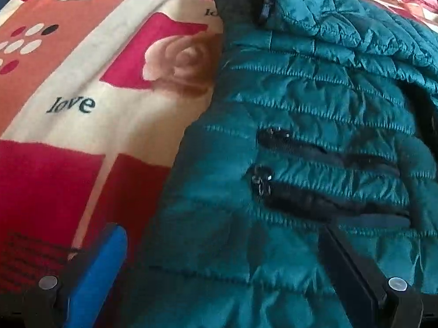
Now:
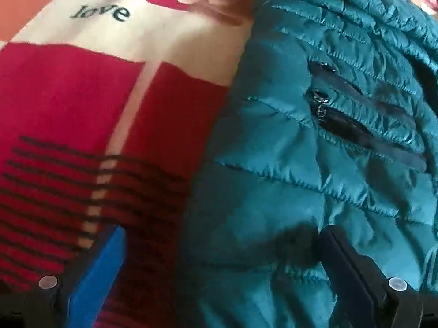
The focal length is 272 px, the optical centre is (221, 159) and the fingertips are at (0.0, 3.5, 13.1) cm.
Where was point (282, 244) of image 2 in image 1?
out of view
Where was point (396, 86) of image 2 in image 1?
[377, 127]
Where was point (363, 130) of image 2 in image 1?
[321, 200]
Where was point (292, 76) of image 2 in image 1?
[230, 158]
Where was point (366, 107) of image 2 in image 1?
[330, 168]
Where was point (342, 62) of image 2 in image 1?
[307, 117]
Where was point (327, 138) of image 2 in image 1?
[271, 219]
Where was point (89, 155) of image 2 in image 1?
[59, 247]
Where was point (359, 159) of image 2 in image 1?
[309, 236]
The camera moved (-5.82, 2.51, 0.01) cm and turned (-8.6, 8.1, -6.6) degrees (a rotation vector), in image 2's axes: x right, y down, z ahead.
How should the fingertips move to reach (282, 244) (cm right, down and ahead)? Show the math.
Match in image 1: out of view, so can't triangulate
Depth by eye ~ 10.7 cm
Right of the camera ~ 2.5 cm
Down from the camera ~ 3.6 cm
Offset = (right, down, depth) - fingertips = (2.5, 3.6, 10.7) - (0.0, 3.5, 13.1) = (2.5, 0.1, -2.4) cm
Would closing now pinch that exact spot? maybe
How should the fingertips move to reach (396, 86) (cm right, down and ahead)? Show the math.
Match in image 1: (377, 127)
Lens distortion: too large to triangulate
Depth by eye ~ 20.7 cm
Right of the camera ~ 16.2 cm
Down from the camera ~ -6.7 cm
Offset = (right, down, depth) - fingertips = (16.2, -6.7, 20.7) - (0.0, 3.5, 13.1) = (16.2, -10.2, 7.6) cm
Would closing now pinch that exact spot? no
